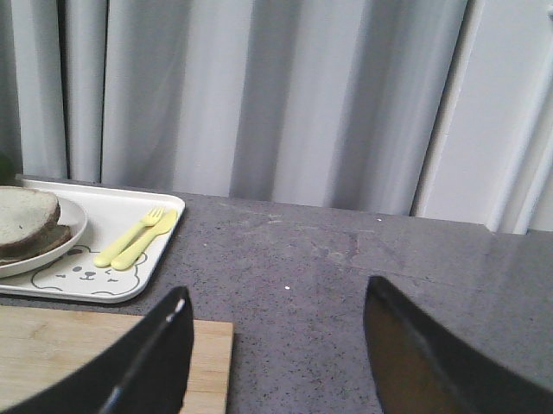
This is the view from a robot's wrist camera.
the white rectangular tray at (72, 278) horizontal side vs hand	Left.
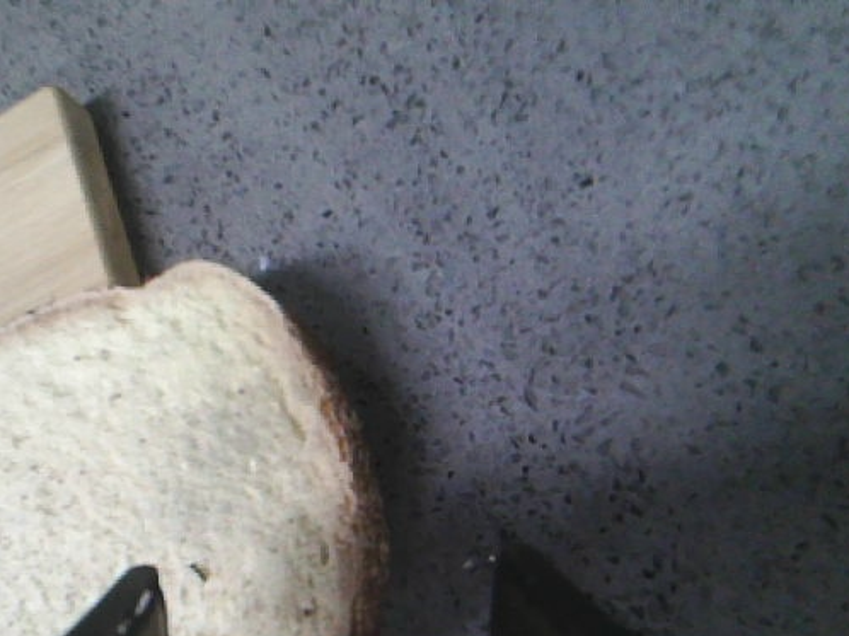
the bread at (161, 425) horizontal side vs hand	Left.
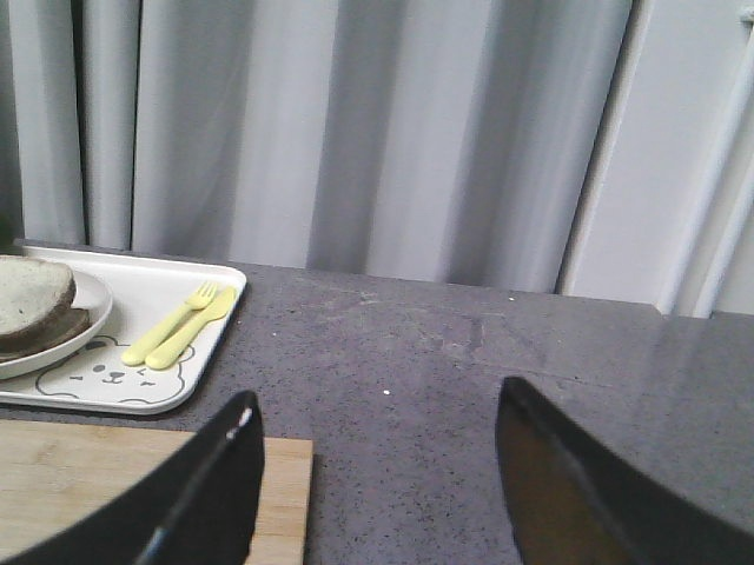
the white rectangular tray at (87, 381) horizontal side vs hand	Left.
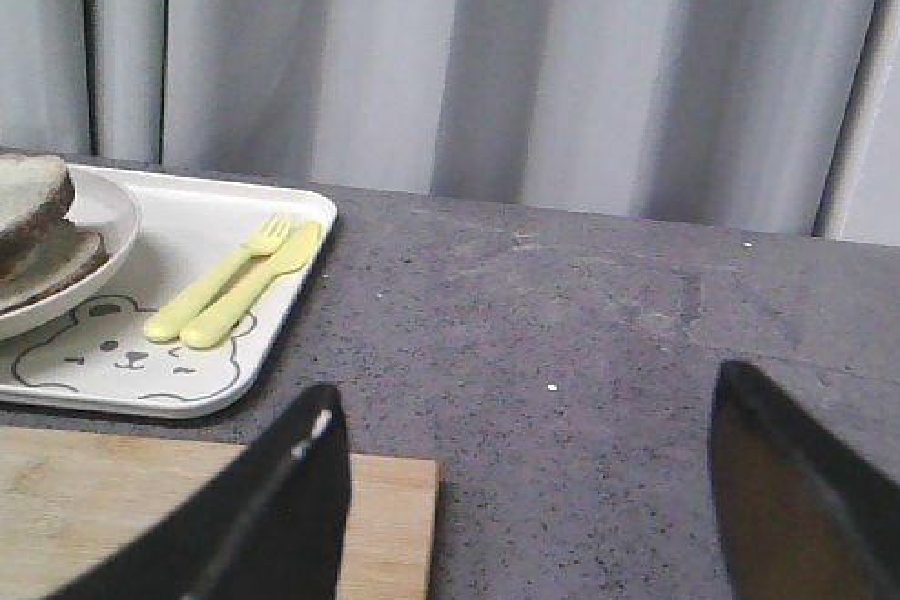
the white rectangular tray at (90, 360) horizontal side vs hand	Left.
